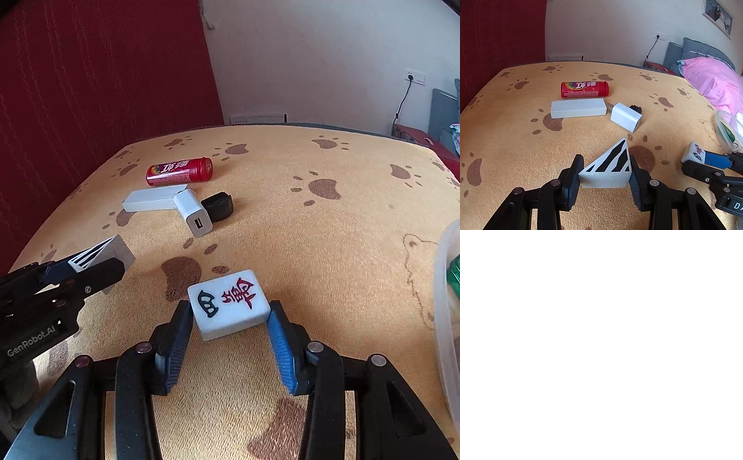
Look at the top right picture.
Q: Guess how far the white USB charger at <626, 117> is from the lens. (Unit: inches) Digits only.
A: 7.3
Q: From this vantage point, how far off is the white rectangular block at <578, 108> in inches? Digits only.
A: 8.0
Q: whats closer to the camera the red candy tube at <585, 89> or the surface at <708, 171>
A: surface at <708, 171>
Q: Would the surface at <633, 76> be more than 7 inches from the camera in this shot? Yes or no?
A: yes
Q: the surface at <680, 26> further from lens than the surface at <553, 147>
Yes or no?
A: yes
